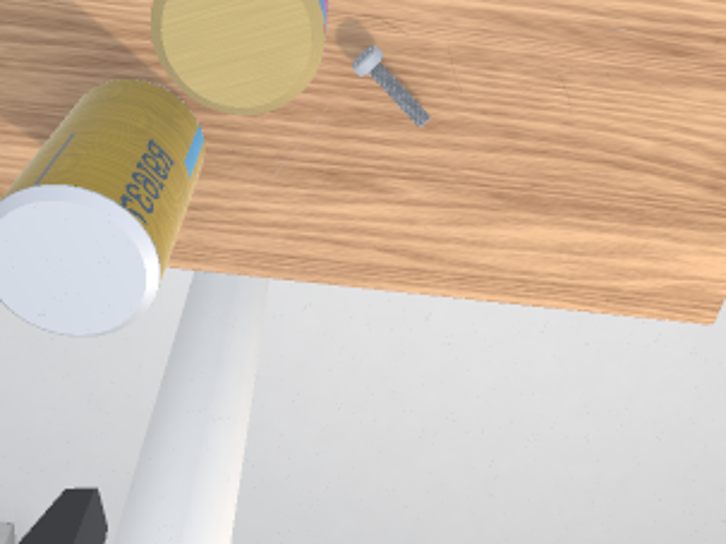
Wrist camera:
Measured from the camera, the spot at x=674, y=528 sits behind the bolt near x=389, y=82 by 51.3 inches.
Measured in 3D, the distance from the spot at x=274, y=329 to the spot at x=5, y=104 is 40.1 inches.
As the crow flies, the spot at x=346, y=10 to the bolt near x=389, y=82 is 1.5 inches.
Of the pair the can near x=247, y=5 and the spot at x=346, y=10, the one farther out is the spot at x=346, y=10.
